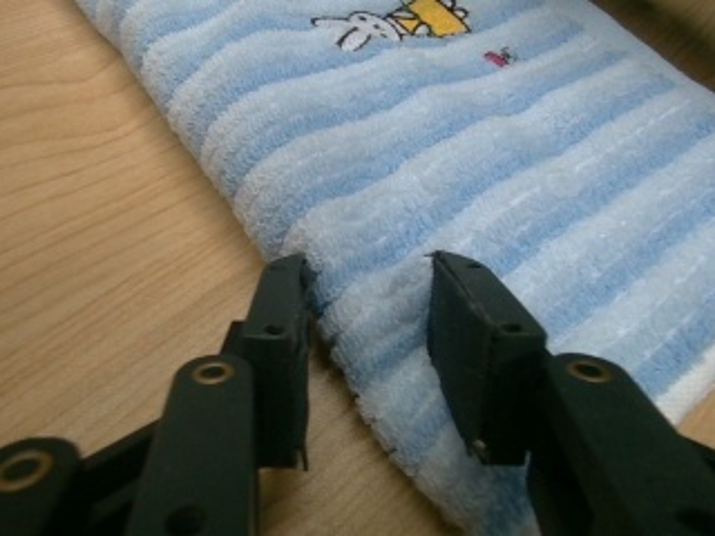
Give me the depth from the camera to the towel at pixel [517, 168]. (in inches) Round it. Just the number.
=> 5
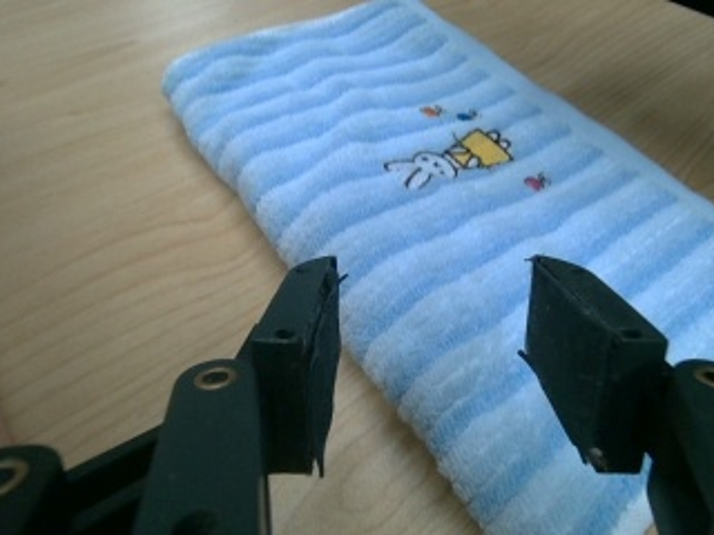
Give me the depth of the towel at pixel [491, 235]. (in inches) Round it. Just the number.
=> 7
